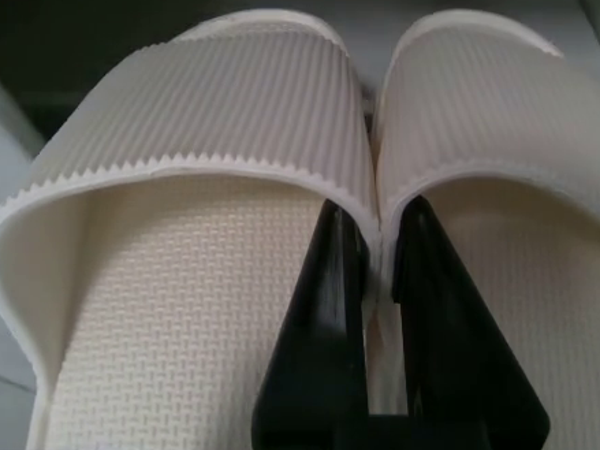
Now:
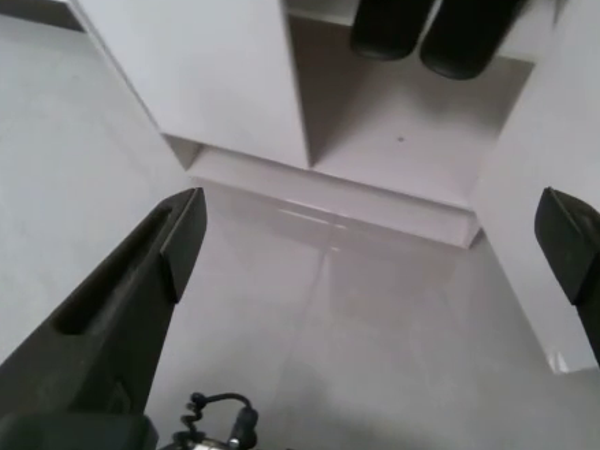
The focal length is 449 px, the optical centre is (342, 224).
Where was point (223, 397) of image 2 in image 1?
out of view
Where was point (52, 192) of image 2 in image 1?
out of view
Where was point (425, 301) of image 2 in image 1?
out of view
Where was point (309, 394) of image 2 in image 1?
out of view
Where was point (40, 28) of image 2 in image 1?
out of view
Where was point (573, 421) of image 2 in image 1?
out of view
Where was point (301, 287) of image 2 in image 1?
out of view
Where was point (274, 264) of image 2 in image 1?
out of view
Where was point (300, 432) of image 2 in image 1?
out of view
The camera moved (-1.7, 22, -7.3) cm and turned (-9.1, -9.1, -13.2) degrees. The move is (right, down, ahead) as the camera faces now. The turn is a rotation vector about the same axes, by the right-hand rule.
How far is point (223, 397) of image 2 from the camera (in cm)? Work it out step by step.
Match in image 1: out of view, so can't triangulate
Estimated depth ≈ 76.3 cm
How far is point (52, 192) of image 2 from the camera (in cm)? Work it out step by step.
Match in image 1: out of view, so can't triangulate
Estimated depth ≈ 93.1 cm
